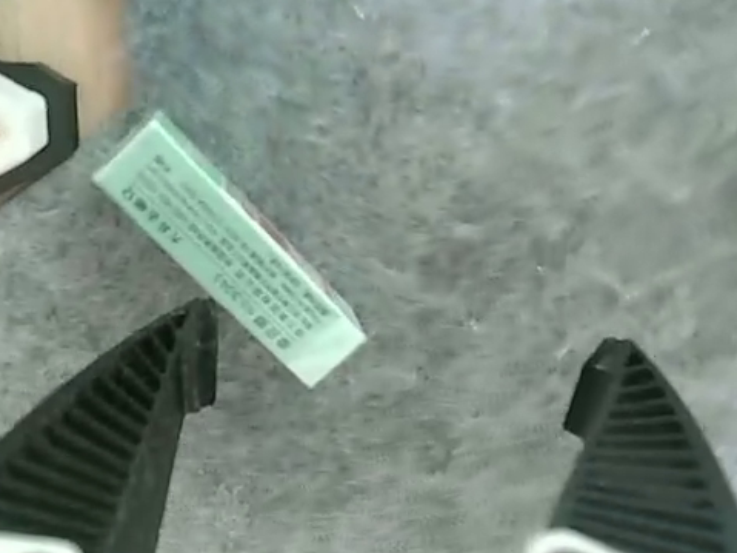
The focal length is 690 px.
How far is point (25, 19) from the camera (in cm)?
13.3
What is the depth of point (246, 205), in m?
0.13
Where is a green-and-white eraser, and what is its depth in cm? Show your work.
Location: (159, 177)
Opposite edges: (123, 142), (341, 360)
Size in the image = √((341 - 123)² + (360 - 142)²) = 308 px
Physical size ≈ 5.7 cm
Distance from the camera = focal length × physical size / size in the image = 690 × 5.7 / 308 = 12.8 cm
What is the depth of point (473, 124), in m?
0.14
